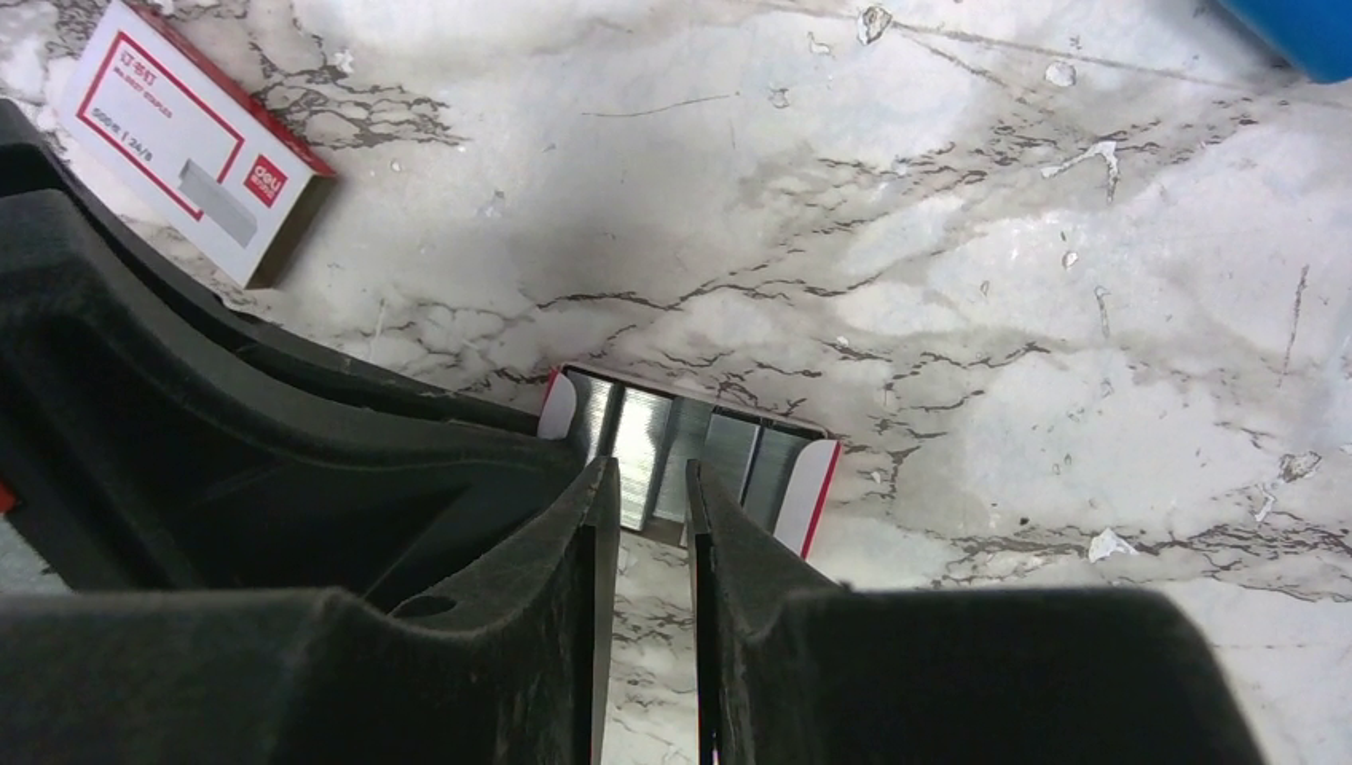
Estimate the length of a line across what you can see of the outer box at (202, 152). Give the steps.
Real size ≈ 7.1 cm
Edges: (86, 48), (298, 238)
Size in the image = √((298 - 86)² + (238 - 48)²) = 285 px
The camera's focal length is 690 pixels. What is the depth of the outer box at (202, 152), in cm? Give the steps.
Depth = focal length · real size / size in the image = 690 · 7.1 / 285 = 17.2 cm
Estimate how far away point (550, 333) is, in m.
0.181
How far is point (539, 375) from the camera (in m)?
0.184
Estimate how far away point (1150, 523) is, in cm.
16.2
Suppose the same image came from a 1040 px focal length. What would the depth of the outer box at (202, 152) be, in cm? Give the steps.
Depth = focal length · real size / size in the image = 1040 · 7.1 / 285 = 25.9 cm
